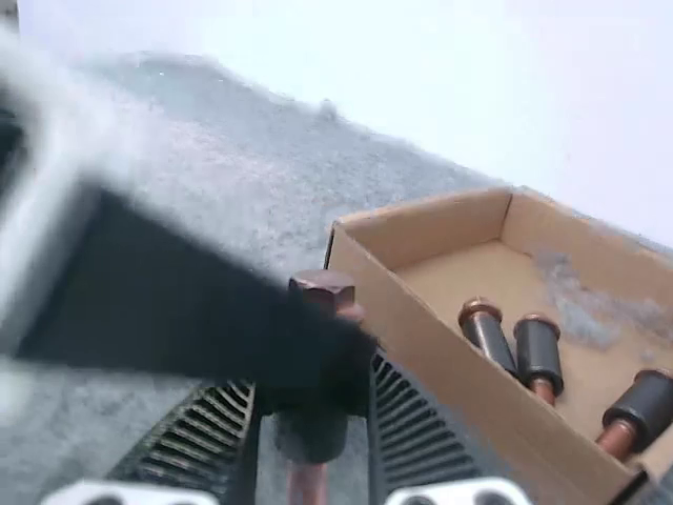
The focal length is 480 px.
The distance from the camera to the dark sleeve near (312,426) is 0.112 m.
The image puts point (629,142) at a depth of 0.346 m.
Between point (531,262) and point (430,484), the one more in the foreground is point (430,484).
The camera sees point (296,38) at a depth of 0.459 m.
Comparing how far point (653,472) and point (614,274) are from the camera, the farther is point (614,274).
